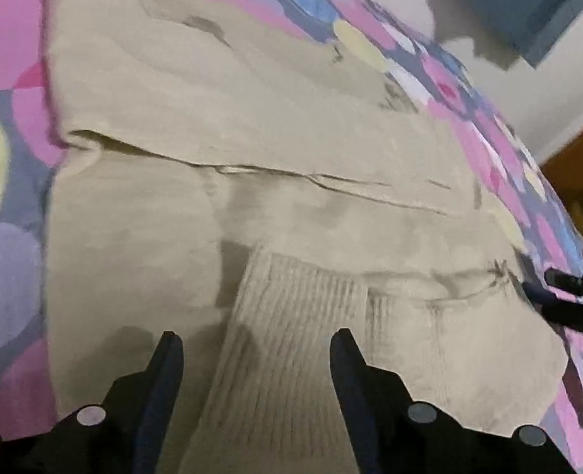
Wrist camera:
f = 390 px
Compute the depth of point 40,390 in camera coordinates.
about 9.4 cm
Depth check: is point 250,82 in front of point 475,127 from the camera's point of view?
yes
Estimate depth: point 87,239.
about 13.1 cm
